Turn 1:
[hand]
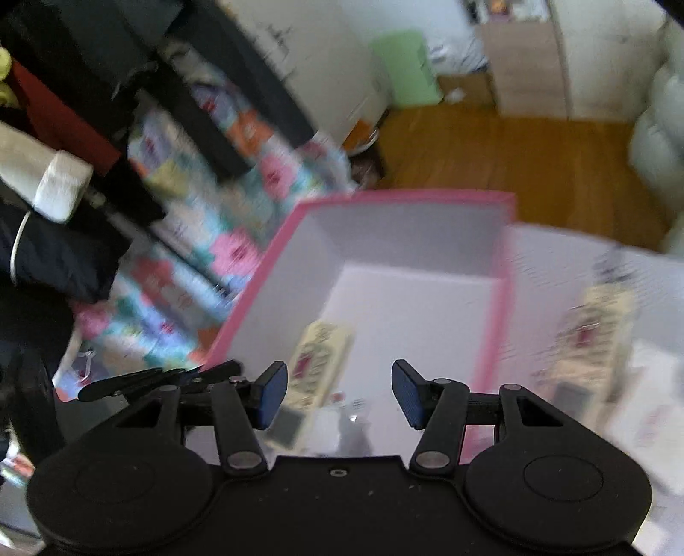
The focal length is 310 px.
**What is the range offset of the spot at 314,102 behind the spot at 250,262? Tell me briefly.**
23.9 inches, approximately.

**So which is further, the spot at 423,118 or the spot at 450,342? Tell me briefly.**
It would be the spot at 423,118.

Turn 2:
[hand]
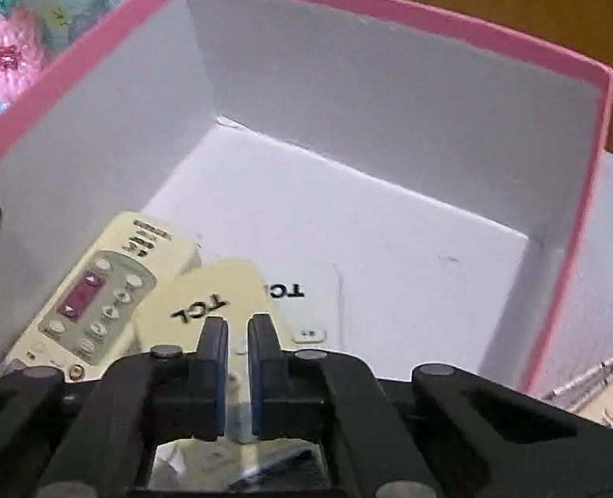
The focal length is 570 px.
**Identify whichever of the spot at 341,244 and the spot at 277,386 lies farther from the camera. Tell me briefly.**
Farther: the spot at 341,244

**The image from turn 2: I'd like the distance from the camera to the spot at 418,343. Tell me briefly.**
Somewhere near 9.7 inches.

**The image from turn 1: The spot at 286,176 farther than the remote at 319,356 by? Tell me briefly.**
About 28.6 inches further away.

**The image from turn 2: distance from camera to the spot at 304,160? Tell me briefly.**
Roughly 12.2 inches from the viewpoint.

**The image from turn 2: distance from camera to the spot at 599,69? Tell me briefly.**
Approximately 7.0 inches.

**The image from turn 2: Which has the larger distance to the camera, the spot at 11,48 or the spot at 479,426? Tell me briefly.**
It would be the spot at 11,48.

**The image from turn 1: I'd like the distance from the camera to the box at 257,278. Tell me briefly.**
I'd estimate 11.3 inches.

